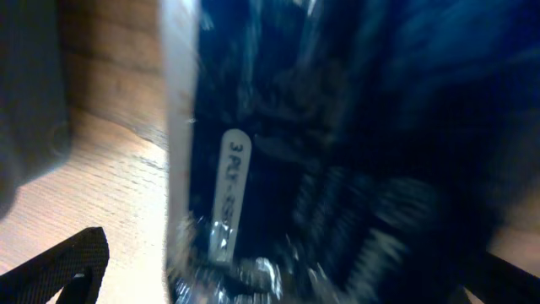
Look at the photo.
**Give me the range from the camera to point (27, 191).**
18.5cm

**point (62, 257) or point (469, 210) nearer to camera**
point (62, 257)

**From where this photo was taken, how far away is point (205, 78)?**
11.5cm

